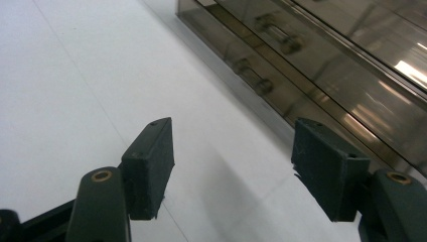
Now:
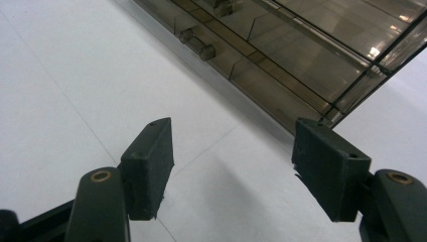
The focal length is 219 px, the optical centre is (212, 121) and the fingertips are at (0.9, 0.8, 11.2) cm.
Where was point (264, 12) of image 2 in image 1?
[336, 52]
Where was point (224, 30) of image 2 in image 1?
[285, 65]
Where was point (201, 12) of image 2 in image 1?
[261, 44]
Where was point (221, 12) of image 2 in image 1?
[288, 49]
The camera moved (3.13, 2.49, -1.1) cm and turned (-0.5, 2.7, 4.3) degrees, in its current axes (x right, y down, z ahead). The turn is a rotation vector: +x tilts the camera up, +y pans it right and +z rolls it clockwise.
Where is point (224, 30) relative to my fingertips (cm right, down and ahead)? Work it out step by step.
In image 1: (285, 65)
Lens distortion: small
Without the rotation = (285, 65) rotated by (0.5, -2.7, -4.3) degrees = (269, 59)
Shift in x = 269 − 224 = 45 px
Pixels from centre = 269 − 212 = 57 px
Depth = (focal length × move right − pixels from centre × move ahead) ÷ shift = (219 × 3.13 − 57 × (-1.1)) ÷ 45 = (685.47 − (-62.7)) ÷ 45 = 748.17 ÷ 45 = 16.6 cm
Right of the camera = (x − centre x) × depth ÷ focal length = (224 − 212) × 16.6 ÷ 219 = 0.9 cm
Down from the camera = (y − centre y) × depth ÷ focal length = (30 − 121) × 16.6 ÷ 219 = -6.9 cm
Offset = (right, down, depth) − fingertips = (0.9, -6.9, 16.6) − (0.9, 0.8, 11.2) = (0.0, -7.7, 5.4) cm
Is that point where the fingertips would close? no
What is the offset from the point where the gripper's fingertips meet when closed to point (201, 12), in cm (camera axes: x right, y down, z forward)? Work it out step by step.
In image 1: (261, 44)
Lens distortion: small
Without the rotation = (261, 44) rotated by (0.5, -2.7, -4.3) degrees = (244, 39)
Shift in x = 244 − 201 = 43 px
Pixels from centre = 244 − 212 = 32 px
Depth = (focal length × move right − pixels from centre × move ahead) ÷ shift = (219 × 3.13 − 32 × (-1.1)) ÷ 43 = (685.47 − (-35.2)) ÷ 43 = 720.67 ÷ 43 = 16.8 cm
Right of the camera = (x − centre x) × depth ÷ focal length = (201 − 212) × 16.8 ÷ 219 = -0.8 cm
Down from the camera = (y − centre y) × depth ÷ focal length = (12 − 121) × 16.8 ÷ 219 = -8.4 cm
Offset = (right, down, depth) − fingertips = (-0.8, -8.4, 16.8) − (0.9, 0.8, 11.2) = (-1.7, -9.2, 5.6) cm
Is that point where the fingertips would close? no
